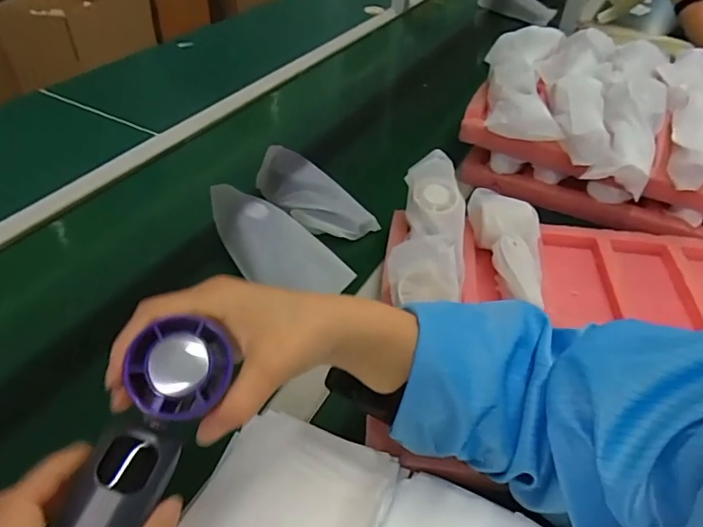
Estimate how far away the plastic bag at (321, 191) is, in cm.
66.0
